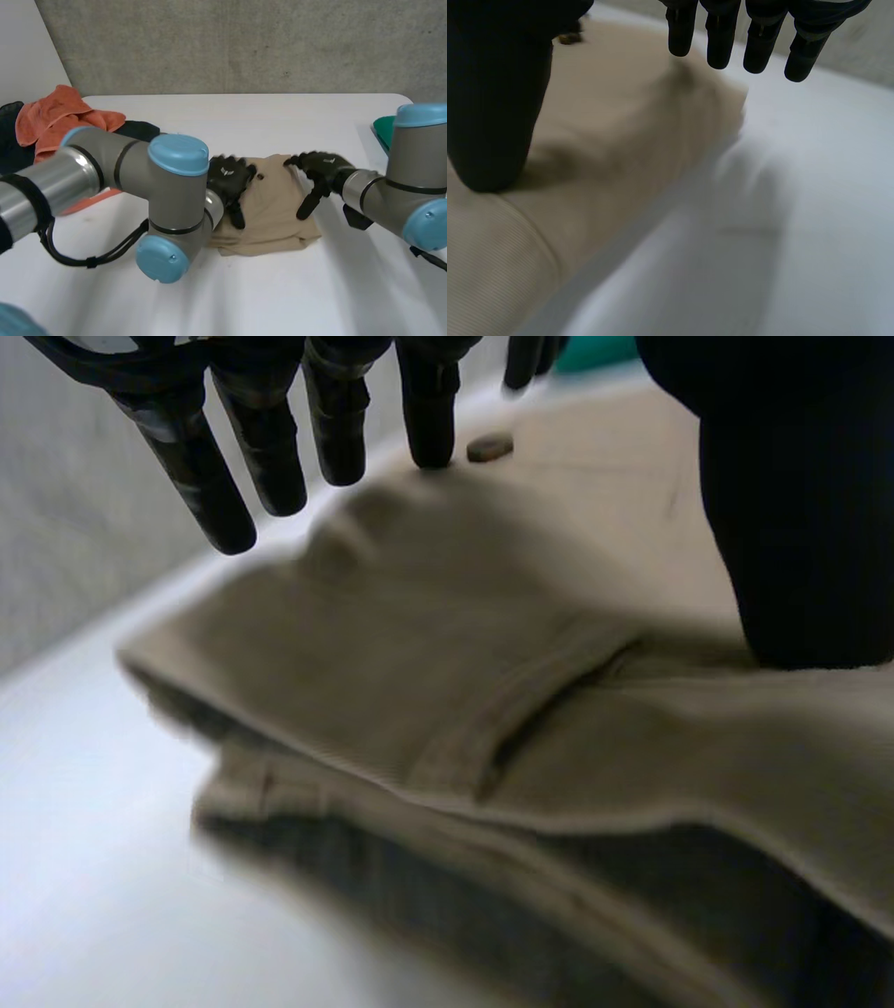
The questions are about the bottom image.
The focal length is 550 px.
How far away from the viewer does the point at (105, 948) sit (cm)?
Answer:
18
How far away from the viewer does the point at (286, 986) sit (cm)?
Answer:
15
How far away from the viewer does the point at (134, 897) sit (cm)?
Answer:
19
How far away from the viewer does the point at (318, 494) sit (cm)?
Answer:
62
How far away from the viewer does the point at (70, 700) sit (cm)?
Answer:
38
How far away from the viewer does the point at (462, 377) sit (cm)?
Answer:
78
